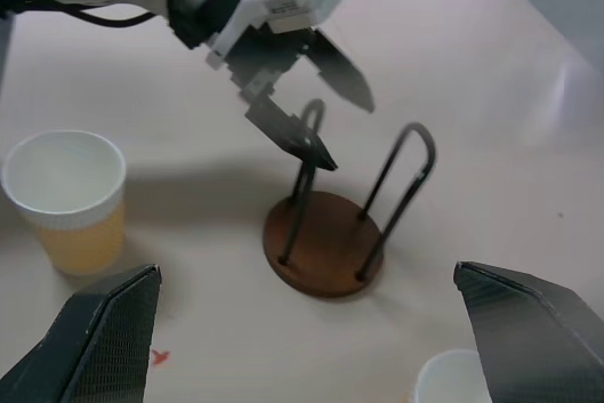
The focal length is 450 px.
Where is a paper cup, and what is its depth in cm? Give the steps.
Pixel: (62, 178)
Edge pixels: (63, 131), (63, 271)
Apparent size = 271 - 131 = 140 px
True size ≈ 9.6 cm
Depth = focal length * true size / apparent size = 450 * 9.6 / 140 = 30.9 cm
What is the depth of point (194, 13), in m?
0.294
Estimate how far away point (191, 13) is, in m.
0.294
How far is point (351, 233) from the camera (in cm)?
38.4
